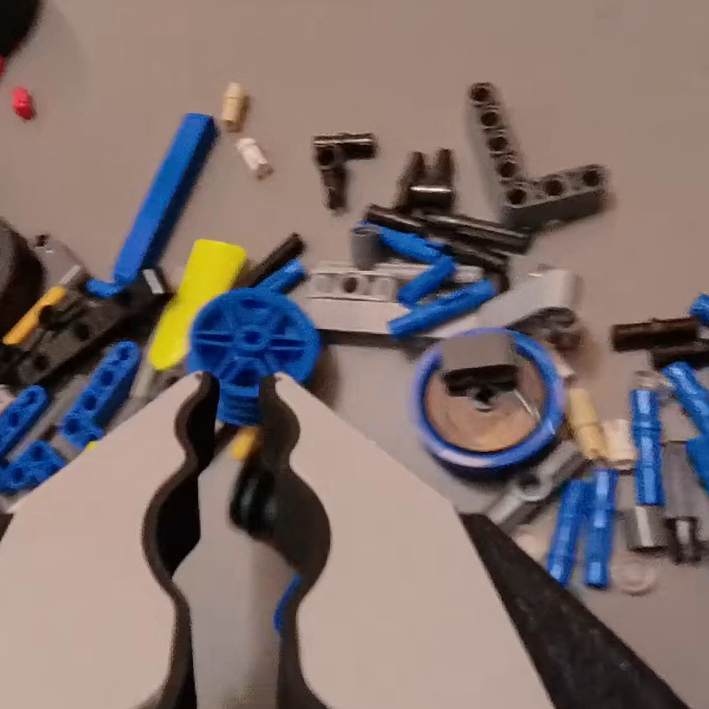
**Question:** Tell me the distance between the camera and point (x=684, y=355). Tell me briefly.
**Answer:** 15.9 cm from the camera.

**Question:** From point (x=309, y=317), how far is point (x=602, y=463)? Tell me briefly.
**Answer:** About 7.1 cm.

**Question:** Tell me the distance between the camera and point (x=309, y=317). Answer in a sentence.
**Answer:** It's roughly 16.8 cm from the lens.

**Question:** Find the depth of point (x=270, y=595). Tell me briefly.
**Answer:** Maybe 15.7 cm.

